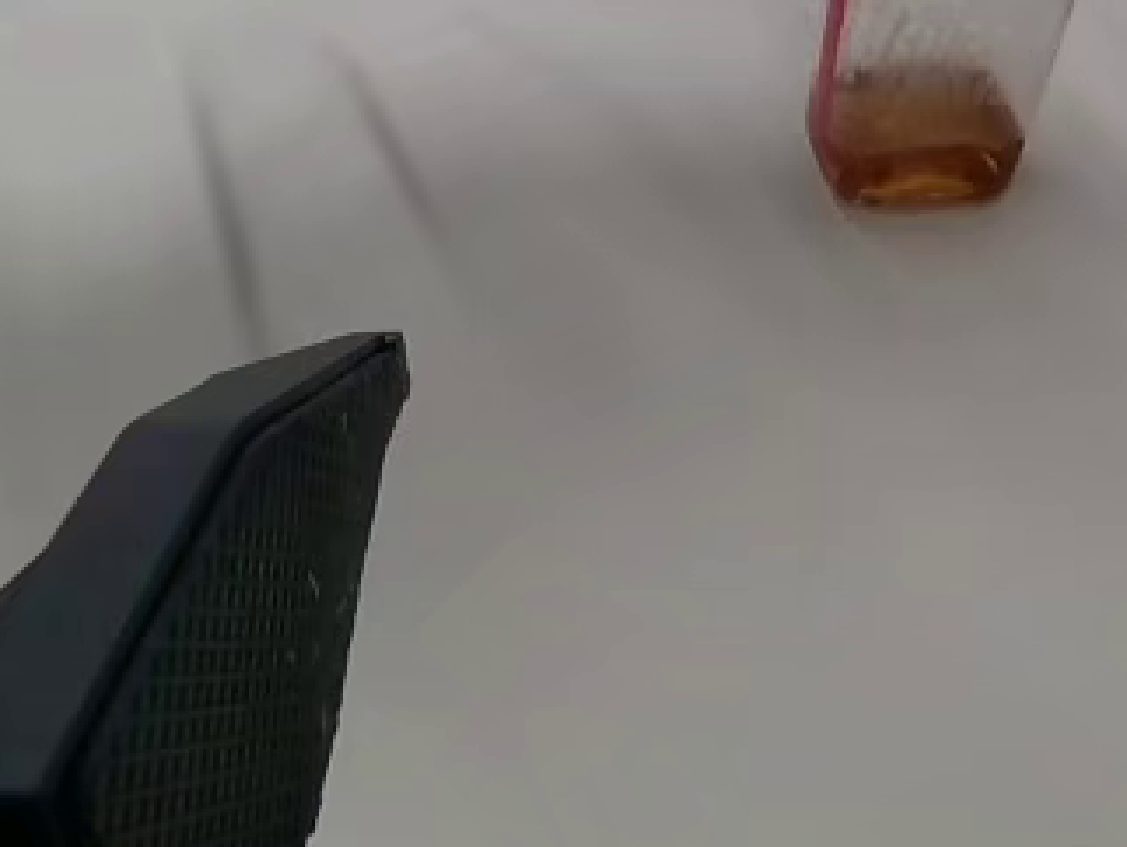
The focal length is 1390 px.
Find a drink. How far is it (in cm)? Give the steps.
Position in the image: (915, 138)
Endpoints: (813, 134), (1023, 134)
Size in pixels = 1023 - 813 = 210 px
Actual size ≈ 5.8 cm
Depth = focal length * actual size / size in pixels = 1390 * 5.8 / 210 = 38.4 cm
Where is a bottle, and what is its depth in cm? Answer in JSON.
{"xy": [939, 50], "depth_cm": 35.9}
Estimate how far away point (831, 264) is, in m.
0.361
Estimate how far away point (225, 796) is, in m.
0.068
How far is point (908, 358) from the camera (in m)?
0.336
